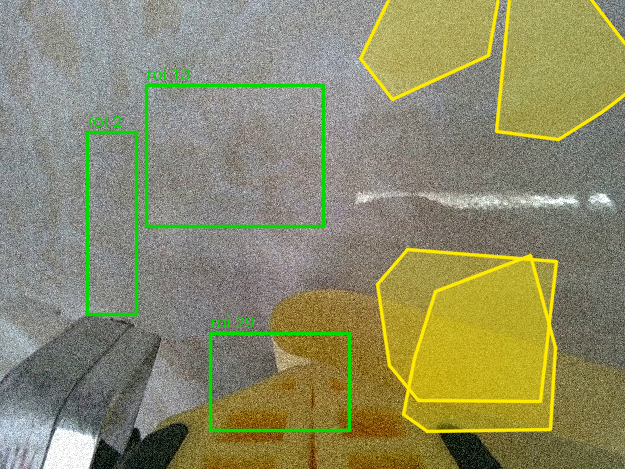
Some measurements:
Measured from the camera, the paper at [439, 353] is 9.2 centimetres away.
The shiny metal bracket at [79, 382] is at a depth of 8.4 centimetres.
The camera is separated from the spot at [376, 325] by 10.4 centimetres.
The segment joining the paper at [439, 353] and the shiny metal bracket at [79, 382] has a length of 8.3 centimetres.
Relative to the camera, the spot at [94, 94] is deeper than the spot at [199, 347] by 2.9 centimetres.
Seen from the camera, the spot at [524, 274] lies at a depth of 8.9 centimetres.
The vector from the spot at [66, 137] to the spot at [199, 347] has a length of 17.7 centimetres.
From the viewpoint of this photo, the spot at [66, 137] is 25.6 centimetres away.
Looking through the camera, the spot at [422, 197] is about 10.1 centimetres away.
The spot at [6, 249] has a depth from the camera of 42.9 centimetres.
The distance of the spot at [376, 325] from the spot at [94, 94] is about 21.0 centimetres.
